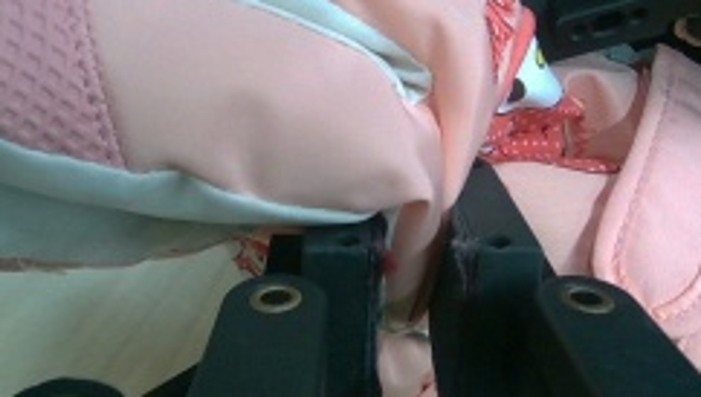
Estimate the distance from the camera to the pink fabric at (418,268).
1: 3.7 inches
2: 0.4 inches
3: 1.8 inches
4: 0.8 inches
1
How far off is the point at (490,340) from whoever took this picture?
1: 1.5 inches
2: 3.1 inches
2
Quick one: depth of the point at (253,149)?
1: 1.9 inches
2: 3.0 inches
2
